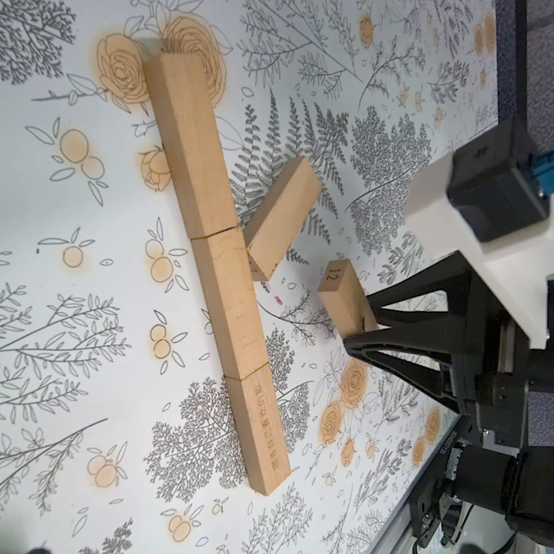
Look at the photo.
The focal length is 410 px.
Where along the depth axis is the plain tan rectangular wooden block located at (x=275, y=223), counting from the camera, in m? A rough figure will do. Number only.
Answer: 0.23
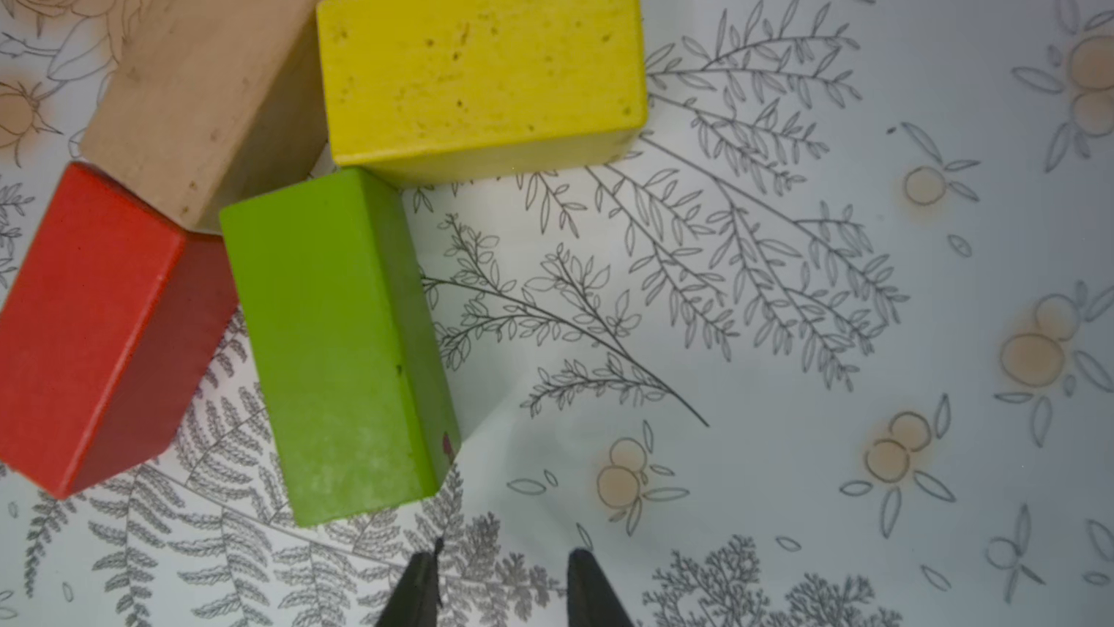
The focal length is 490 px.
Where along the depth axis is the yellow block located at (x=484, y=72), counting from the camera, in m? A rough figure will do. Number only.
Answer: 0.09
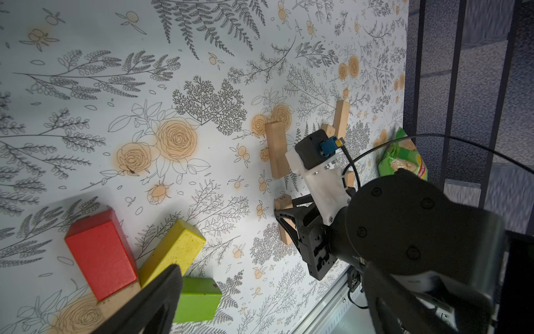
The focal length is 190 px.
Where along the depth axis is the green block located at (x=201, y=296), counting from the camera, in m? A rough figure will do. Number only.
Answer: 0.21
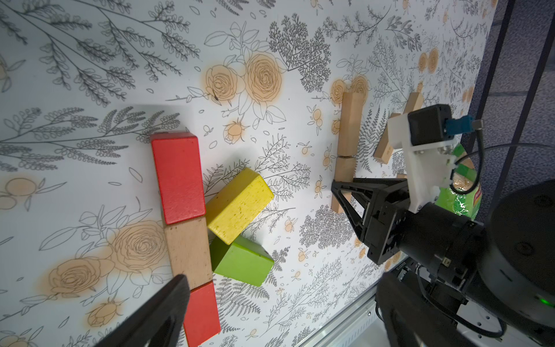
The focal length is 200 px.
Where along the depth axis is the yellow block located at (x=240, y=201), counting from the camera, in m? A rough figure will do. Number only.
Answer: 0.17
